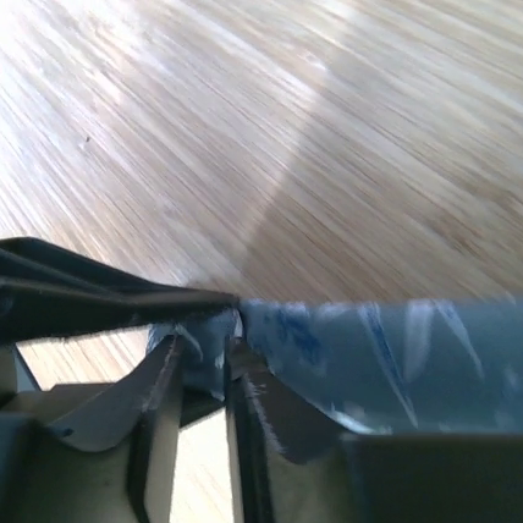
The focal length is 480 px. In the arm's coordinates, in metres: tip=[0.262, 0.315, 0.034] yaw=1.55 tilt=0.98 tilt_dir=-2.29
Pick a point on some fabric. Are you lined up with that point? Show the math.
Fabric: pixel (505, 364)
Going straight down, the gripper lands at: (220, 338)
Error right in the image ~ 0.079 m
Error up in the image ~ 0.020 m, after correcting for the viewing angle (in raw pixels, the point is below the landing spot)
Image right, in the arm's axes = (cos(yaw), sin(yaw)) = (cos(1.55), sin(1.55)) = (0.021, 1.000)
Image up, in the arm's axes = (-sin(yaw), cos(yaw)) = (-1.000, 0.021)
Move = error right * image right + error up * image up = 0.079 * (0.021, 1.000) + 0.020 * (-1.000, 0.021) = (-0.018, 0.079) m
New position = tip + move = (0.262, 0.315) + (-0.018, 0.079) = (0.244, 0.394) m
Length of the move = sqrt((-0.018)**2 + 0.079**2) = 0.081 m
Lined up (within 0.02 m)? 0.081 >= 0.02, so no
